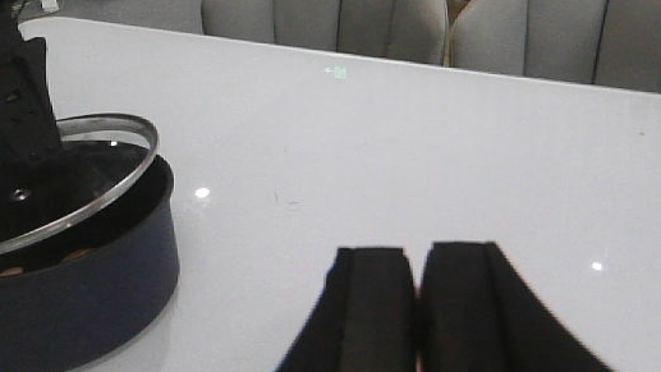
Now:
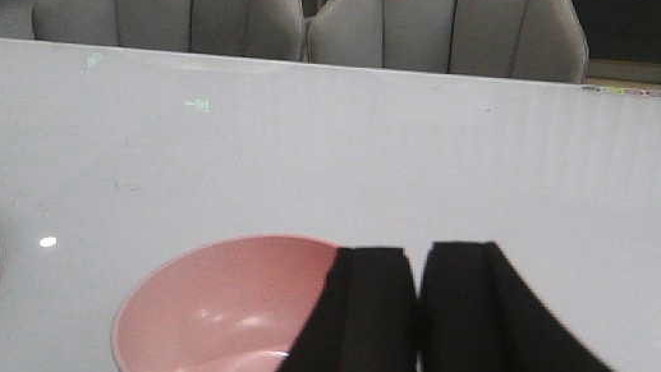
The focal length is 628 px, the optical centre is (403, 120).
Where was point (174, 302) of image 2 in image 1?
hidden
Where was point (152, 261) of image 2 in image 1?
[310, 284]
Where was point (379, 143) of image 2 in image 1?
[523, 167]
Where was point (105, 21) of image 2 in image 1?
[263, 12]
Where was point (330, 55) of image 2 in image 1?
[471, 54]
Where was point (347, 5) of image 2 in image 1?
[492, 3]
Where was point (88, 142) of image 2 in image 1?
[252, 149]
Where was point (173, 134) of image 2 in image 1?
[326, 144]
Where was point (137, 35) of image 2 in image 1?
[291, 26]
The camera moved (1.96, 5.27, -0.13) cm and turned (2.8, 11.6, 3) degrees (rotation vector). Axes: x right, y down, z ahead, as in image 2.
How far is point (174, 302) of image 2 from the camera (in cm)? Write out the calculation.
In image 1: hidden, so can't triangulate
Depth ≈ 36.4 cm
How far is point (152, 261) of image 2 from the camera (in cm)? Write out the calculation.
In image 1: (310, 284)
Lens distortion: small
Corrected for the turn = (310, 284) rotated by (-2.8, -11.6, -3) degrees = (182, 335)
Disparity in y = 335 − 261 = 74 px
Pixels from centre = 335 − 120 = 215 px
Depth = (focal length × move down − pixels from centre × move ahead) / disparity = (628 × 5.27 − 215 × (-0.13)) / 74 = (3309.56 − (-27.95)) / 74 = 3337.51 / 74 = 45.1 cm
